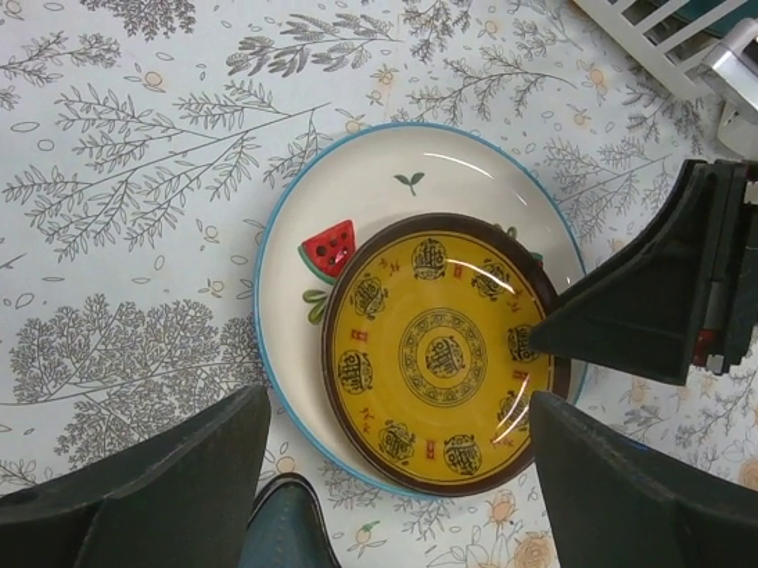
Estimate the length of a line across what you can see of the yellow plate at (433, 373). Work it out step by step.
Real size ≈ 14.8 cm
Opposite edges: (414, 218), (473, 492)
Apparent size = √((473 - 414)² + (492 - 218)²) = 280 px
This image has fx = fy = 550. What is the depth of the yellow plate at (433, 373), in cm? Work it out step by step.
Distance from the camera = focal length × real size / apparent size = 550 × 14.8 / 280 = 29.1 cm
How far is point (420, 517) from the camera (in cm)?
30.9
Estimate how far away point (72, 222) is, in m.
0.253
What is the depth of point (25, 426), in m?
0.238
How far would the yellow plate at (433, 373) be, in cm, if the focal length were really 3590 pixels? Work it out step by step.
Distance from the camera = focal length × real size / apparent size = 3590 × 14.8 / 280 = 189.8 cm
